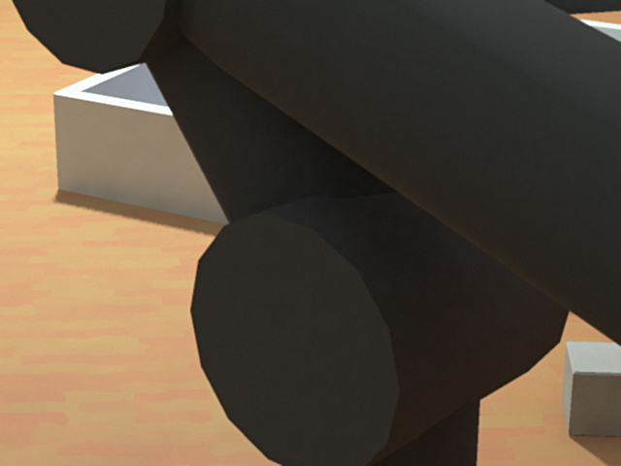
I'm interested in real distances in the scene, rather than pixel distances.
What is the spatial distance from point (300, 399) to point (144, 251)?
0.494 m

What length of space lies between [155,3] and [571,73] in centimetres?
18.8

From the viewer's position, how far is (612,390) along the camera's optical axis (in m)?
0.864

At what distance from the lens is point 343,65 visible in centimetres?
55.5

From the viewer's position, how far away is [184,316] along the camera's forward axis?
3.322ft

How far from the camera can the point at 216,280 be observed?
0.643 metres

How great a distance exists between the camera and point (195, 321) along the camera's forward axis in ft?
2.164

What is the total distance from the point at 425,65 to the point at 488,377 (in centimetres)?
16.6

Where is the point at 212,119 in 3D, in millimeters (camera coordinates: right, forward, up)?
(-39, 645, 45)

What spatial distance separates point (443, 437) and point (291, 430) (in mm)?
63

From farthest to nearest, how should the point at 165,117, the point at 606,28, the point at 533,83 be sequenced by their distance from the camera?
the point at 606,28 → the point at 165,117 → the point at 533,83

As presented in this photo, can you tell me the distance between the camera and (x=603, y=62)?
1.650 ft

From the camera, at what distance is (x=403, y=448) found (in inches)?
25.48

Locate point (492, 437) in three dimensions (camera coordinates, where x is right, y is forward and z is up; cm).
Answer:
(9.8, 87.4, -11.0)

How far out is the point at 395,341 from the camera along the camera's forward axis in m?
0.590

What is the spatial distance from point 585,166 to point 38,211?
750mm

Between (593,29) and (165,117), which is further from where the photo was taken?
(165,117)

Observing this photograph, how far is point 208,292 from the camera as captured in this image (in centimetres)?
64.9

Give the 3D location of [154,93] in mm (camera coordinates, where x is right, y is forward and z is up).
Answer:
(-124, 1292, 111)

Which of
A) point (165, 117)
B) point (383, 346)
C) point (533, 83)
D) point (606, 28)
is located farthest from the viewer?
point (606, 28)

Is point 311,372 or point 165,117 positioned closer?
point 311,372

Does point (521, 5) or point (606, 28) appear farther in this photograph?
point (606, 28)

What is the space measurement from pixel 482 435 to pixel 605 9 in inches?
16.67
